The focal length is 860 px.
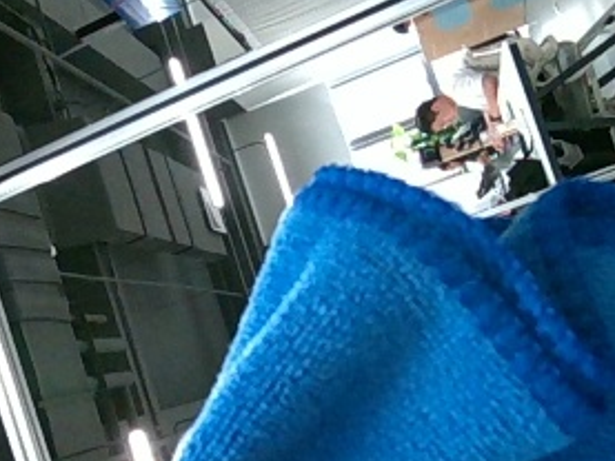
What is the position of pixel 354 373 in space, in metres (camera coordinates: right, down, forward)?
(0.008, 0.026, 0.152)

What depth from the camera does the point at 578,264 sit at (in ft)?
0.557

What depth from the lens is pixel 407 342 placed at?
15.3 centimetres

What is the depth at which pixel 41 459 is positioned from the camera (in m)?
1.223

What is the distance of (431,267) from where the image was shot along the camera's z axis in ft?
0.495

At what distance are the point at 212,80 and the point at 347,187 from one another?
1123 millimetres

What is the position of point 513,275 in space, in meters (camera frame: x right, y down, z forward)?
(0.036, 0.008, 0.155)

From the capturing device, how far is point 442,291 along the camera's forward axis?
151 millimetres

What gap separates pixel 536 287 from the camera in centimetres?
15.6

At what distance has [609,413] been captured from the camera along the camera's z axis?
0.558ft

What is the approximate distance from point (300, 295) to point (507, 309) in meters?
0.036

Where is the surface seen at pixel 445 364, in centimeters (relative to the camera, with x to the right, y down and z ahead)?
(2.4, 2.4, 15.4)

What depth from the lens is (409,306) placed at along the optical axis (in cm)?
15.2

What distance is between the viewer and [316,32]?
1.228m
